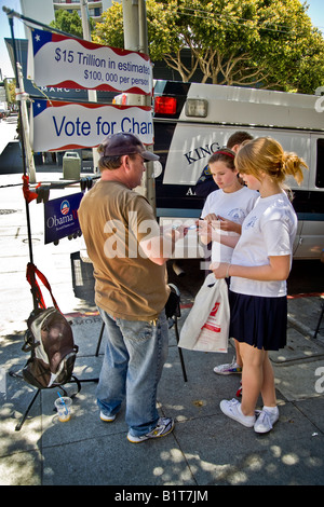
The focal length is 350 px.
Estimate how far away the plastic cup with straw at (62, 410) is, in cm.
264.6
